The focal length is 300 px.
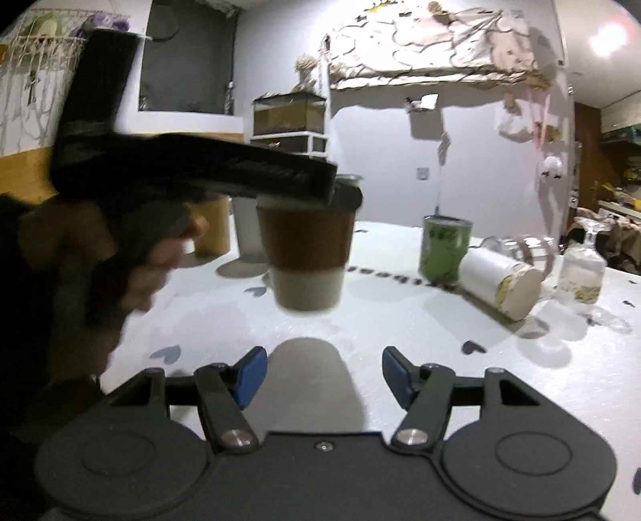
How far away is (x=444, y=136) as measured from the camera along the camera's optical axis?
3.545ft

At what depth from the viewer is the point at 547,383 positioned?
0.611 ft

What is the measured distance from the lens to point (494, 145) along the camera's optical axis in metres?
0.988

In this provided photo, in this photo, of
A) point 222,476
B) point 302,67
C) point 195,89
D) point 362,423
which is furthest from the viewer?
point 195,89

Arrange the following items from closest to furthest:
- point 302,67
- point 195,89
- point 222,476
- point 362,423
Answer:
1. point 222,476
2. point 362,423
3. point 302,67
4. point 195,89

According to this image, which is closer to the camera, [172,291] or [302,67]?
[172,291]

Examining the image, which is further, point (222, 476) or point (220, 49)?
point (220, 49)

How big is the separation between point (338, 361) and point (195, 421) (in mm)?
120

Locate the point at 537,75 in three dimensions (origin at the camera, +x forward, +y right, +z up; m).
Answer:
(0.745, 0.831, 0.801)

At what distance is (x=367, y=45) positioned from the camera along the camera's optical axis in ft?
3.393

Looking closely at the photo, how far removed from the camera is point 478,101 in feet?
3.117

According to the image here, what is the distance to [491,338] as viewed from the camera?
0.256m

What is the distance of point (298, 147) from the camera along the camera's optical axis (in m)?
1.184

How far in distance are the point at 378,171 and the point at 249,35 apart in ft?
3.867

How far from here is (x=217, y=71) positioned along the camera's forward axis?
4.292ft

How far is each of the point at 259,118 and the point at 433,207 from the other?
904mm

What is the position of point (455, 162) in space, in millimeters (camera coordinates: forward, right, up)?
(1098, 536, 487)

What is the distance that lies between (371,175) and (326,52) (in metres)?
0.676

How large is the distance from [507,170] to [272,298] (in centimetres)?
113.2

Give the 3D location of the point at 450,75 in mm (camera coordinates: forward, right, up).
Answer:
(933, 501, 828)

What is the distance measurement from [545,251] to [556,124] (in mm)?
962

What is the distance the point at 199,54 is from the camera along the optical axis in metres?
1.159

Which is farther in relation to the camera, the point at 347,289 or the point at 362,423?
the point at 347,289
